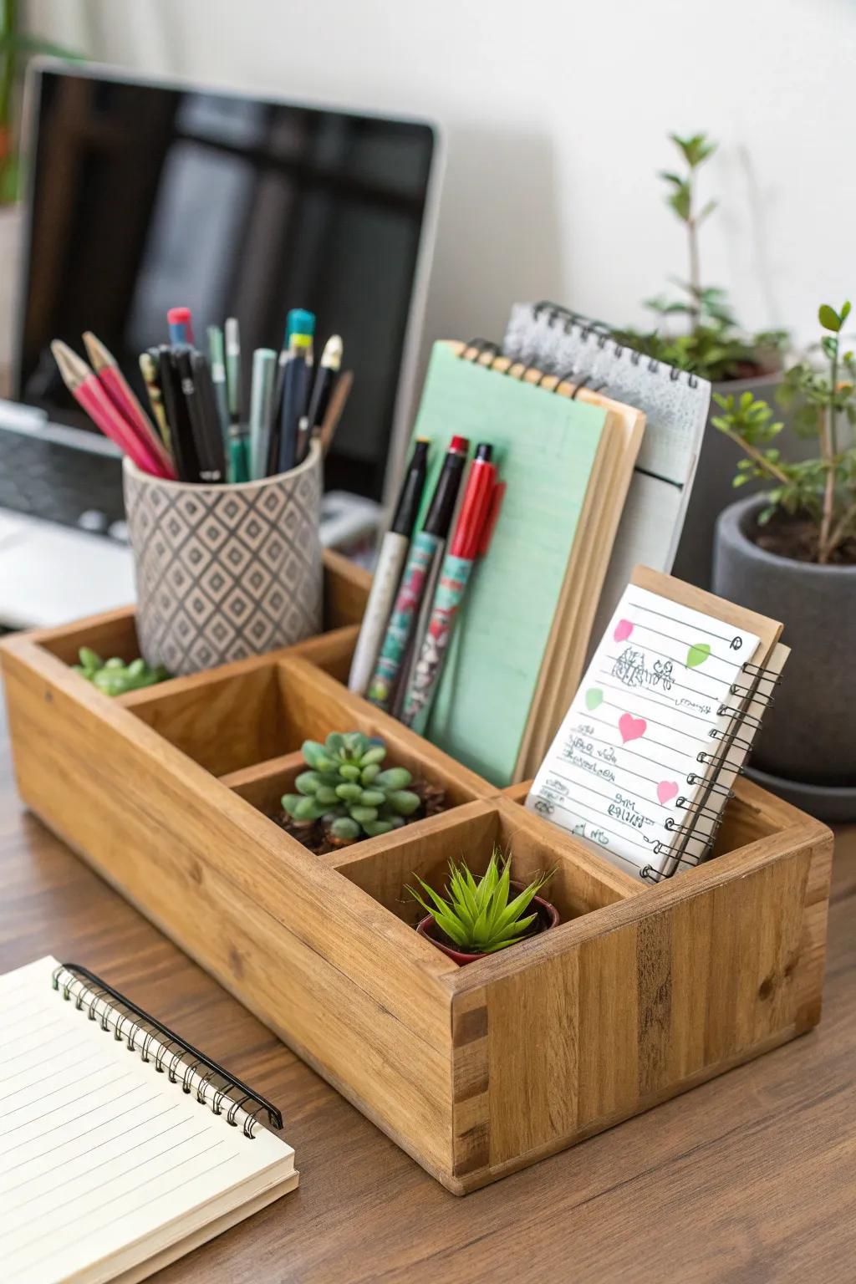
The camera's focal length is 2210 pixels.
1. The felt tip marker at [389, 572] — how wide is it in reality?
1.1 centimetres
2. Set the gripper width for the patterned pencil cup: how wide is it?
10.5 centimetres
3. Compute the norm of the vector from the red pen at [455, 583] to the notepad with doodles at [659, 727].
14.4 centimetres
4. Estimate depth: the white spiral notebook at [659, 440].
93.9 centimetres
5. I'm about to grab the notepad with doodles at [659, 727]. How wide is it?
7.2 centimetres
